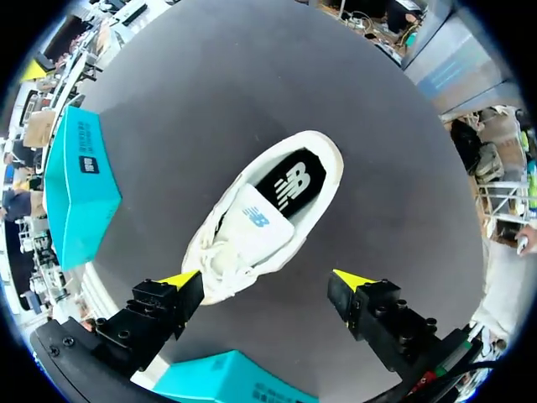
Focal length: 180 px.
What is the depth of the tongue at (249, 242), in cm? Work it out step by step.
Actual size ≈ 5.6 cm
Opposite edges: (224, 217), (265, 258)
Size in pixels = √((265 − 224)² + (258 − 217)²) = 58 px
Distance = focal length × actual size ÷ size in pixels = 180 × 5.6 ÷ 58 = 17.4 cm
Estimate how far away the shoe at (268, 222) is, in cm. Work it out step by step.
Actual size ≈ 9.0 cm
Opposite edges: (226, 190), (300, 247)
Size in pixels = √((300 − 226)² + (247 − 190)²) = 93 px
Distance = focal length × actual size ÷ size in pixels = 180 × 9.0 ÷ 93 = 17.4 cm
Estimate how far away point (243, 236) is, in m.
0.168
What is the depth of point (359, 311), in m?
0.064
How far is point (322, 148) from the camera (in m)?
0.146
